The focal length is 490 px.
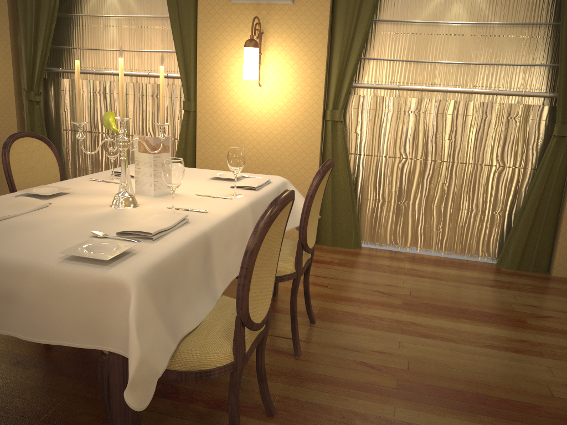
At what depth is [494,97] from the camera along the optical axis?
377 cm

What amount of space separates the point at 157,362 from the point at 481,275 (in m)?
2.95

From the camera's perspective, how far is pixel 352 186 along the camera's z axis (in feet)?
13.3

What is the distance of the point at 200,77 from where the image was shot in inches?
161

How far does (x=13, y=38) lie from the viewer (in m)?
4.50

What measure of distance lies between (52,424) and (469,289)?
8.71 feet

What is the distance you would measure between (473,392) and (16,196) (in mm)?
2191

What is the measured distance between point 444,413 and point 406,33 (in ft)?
9.45

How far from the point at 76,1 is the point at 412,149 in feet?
10.8

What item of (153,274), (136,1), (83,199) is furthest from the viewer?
(136,1)

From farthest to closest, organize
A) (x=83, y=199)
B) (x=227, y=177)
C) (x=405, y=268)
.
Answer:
(x=405, y=268) → (x=227, y=177) → (x=83, y=199)

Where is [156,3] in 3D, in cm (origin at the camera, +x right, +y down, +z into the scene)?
(-111, -182, 429)

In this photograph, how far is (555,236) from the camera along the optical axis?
3759mm

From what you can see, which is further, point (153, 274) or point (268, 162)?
point (268, 162)

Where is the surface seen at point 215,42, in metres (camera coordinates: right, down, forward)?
(-0.55, -1.38, 3.99)

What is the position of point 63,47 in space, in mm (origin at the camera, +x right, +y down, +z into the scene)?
(-2039, -1531, 4549)

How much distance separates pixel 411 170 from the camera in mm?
3998

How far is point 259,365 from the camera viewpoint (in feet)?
6.16

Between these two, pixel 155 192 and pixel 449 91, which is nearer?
pixel 155 192

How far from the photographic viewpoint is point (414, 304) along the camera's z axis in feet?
10.1

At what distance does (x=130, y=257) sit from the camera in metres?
1.47

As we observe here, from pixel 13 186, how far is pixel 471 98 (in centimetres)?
320

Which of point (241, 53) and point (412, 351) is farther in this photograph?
point (241, 53)
